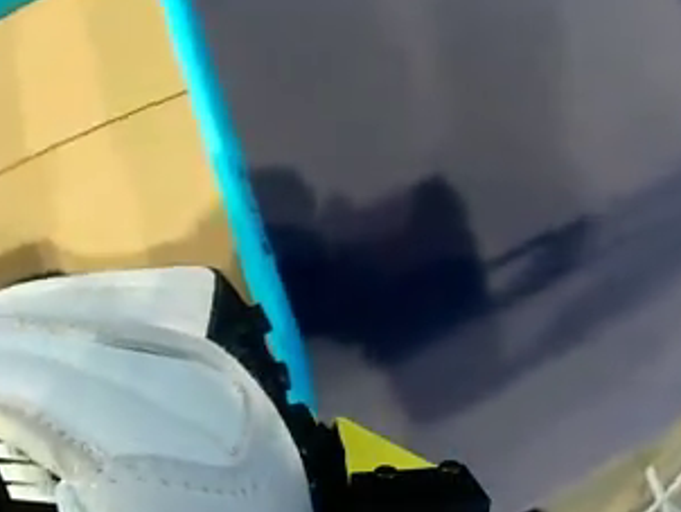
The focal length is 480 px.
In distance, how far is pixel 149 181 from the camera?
332 mm

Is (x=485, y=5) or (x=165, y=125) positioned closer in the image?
(x=165, y=125)

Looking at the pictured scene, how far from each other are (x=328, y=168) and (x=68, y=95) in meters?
0.217

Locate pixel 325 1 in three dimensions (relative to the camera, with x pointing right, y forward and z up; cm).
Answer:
(-0.8, 34.8, 20.6)

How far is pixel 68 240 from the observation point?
1.067 ft

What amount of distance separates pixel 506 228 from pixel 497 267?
0.032m

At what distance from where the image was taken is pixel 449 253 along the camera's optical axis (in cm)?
36.8

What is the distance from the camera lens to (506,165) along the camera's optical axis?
37.1cm

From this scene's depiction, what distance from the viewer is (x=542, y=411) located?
0.386 meters

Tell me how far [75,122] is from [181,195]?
4.26 inches

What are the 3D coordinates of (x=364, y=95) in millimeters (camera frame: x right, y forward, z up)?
(20, 355, 123)

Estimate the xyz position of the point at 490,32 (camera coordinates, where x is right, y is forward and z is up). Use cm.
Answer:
(13.3, 36.6, 19.0)

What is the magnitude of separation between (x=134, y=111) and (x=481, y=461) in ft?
1.342

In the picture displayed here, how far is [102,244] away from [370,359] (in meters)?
0.224

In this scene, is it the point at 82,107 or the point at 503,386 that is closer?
the point at 82,107

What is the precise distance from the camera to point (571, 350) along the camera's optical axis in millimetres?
387

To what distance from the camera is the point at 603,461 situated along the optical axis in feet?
1.311

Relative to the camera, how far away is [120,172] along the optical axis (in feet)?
1.078

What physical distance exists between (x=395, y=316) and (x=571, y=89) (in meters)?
0.258

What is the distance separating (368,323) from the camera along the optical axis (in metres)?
0.362

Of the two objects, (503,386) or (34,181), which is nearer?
(34,181)
